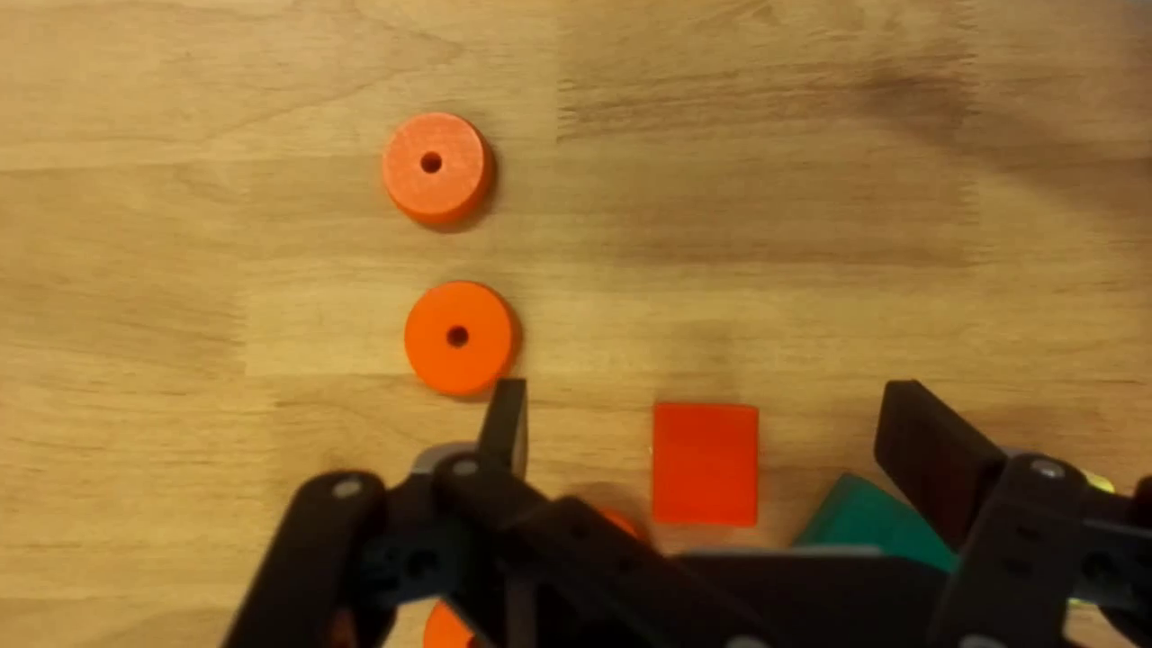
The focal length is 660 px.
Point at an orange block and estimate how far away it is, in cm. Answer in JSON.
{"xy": [706, 462], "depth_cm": 17.9}
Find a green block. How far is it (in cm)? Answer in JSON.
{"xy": [861, 516], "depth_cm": 17.4}
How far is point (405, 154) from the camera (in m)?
0.218
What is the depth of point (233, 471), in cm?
22.5
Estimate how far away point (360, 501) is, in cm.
10.4
